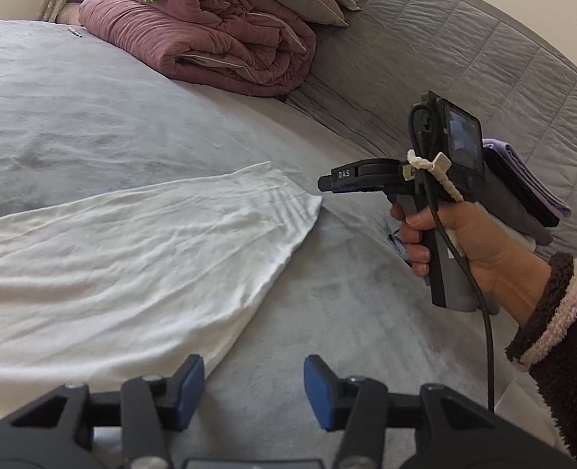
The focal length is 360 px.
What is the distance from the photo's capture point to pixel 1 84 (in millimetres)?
304

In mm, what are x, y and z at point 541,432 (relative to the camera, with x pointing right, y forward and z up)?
(291, 275, -202)

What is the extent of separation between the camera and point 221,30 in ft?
2.437

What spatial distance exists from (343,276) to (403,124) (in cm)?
73.2

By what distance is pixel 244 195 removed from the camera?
350 mm

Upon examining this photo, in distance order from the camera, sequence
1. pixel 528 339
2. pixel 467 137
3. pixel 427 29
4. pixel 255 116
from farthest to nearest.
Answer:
pixel 427 29 → pixel 255 116 → pixel 467 137 → pixel 528 339

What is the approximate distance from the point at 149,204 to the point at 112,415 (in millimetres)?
192

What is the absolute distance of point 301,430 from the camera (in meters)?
0.154

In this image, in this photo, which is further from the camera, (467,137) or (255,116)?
(255,116)

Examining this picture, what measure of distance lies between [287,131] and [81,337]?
0.620 meters

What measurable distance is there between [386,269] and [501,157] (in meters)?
0.208

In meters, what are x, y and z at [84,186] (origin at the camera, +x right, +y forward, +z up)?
(-0.146, 0.227, 0.039)

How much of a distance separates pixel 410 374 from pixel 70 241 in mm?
245

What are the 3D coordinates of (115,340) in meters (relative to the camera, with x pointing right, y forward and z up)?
(-0.079, 0.143, -0.047)

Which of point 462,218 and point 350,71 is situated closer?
point 462,218

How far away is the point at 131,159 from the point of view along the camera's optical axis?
0.975 feet

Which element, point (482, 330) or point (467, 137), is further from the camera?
point (482, 330)

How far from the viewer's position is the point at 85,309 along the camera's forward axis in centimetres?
14.8

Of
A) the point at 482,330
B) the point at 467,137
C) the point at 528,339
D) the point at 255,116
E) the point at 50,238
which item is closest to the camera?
the point at 50,238

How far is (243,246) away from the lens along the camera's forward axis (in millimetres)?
268

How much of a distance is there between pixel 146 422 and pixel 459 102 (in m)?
1.001

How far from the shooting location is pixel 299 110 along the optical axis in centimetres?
100.3

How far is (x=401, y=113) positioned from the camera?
0.905 meters
